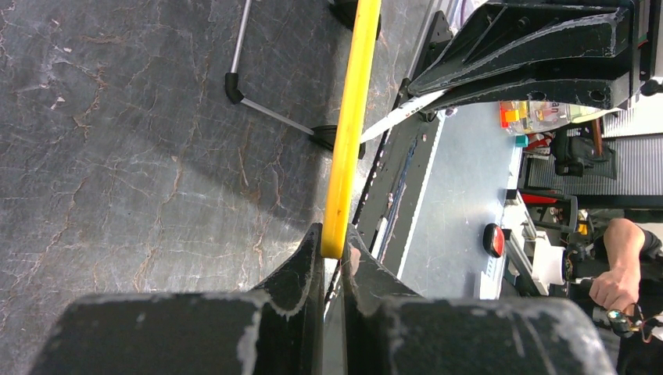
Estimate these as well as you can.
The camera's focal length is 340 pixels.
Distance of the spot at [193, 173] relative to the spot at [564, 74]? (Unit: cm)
approx 26.3 centimeters
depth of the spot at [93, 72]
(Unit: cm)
That's 21.5 centimeters.
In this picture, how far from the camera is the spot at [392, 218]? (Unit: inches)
It's 18.5 inches away.
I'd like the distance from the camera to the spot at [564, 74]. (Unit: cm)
Depth: 20.3 centimeters.
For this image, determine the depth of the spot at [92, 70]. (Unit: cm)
The camera is 21.5 centimeters from the spot at [92, 70].
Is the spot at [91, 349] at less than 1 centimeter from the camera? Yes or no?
No.
